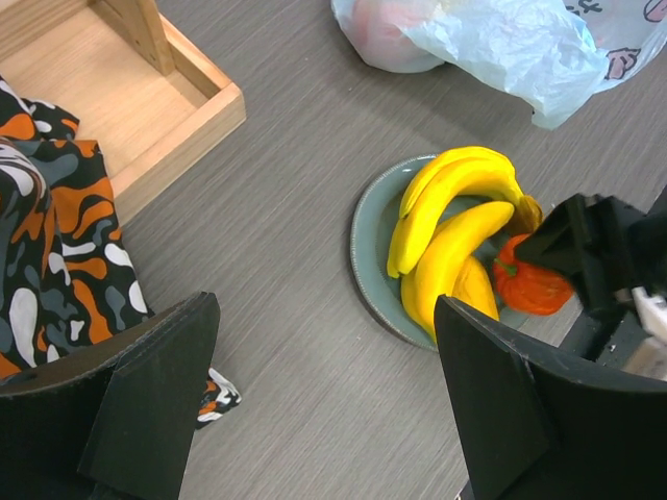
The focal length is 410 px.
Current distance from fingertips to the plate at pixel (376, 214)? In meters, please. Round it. It measures 0.30 m.
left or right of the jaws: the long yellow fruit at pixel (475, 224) Confirmed: right.
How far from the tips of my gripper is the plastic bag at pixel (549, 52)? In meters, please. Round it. Looks like 0.37 m.
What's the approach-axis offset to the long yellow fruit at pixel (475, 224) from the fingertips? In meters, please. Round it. Roughly 0.19 m.
